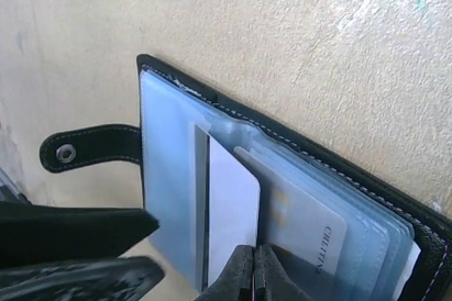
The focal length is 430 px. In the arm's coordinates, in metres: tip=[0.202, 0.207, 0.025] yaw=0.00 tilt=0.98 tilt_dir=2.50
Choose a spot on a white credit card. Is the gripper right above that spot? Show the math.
White credit card: pixel (307, 233)
Spot straight below the gripper: (287, 239)
Offset right in the image ~ 0.019 m
Offset up in the image ~ 0.013 m
Image right, in the arm's axes = (cos(yaw), sin(yaw)) = (cos(0.00), sin(0.00)) = (1.000, 0.000)
Image up, in the arm's axes = (-sin(yaw), cos(yaw)) = (0.000, 1.000)
Move = offset right * image right + offset up * image up = 0.019 * (1.000, 0.000) + 0.013 * (0.000, 1.000) = (0.019, 0.013) m
Goal = tip + move = (0.202, 0.207) + (0.019, 0.013) = (0.221, 0.220) m
Distance to move = sqrt(0.019**2 + 0.013**2) = 0.023 m
Lined up (within 0.02 m)? 0.023 >= 0.02, so no
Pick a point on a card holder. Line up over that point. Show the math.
Card holder: pixel (177, 104)
Spot straight below the gripper: (287, 239)
Offset right in the image ~ -0.054 m
Offset up in the image ~ 0.045 m
Image right, in the arm's axes = (cos(yaw), sin(yaw)) = (cos(0.00), sin(0.00)) = (1.000, 0.000)
Image up, in the arm's axes = (-sin(yaw), cos(yaw)) = (0.000, 1.000)
Move = offset right * image right + offset up * image up = -0.054 * (1.000, 0.000) + 0.045 * (0.000, 1.000) = (-0.054, 0.045) m
Goal = tip + move = (0.202, 0.207) + (-0.054, 0.045) = (0.148, 0.252) m
Distance to move = sqrt((-0.054)**2 + 0.045**2) = 0.070 m
Lined up before moving (within 0.02 m)? 0.070 >= 0.02, so no
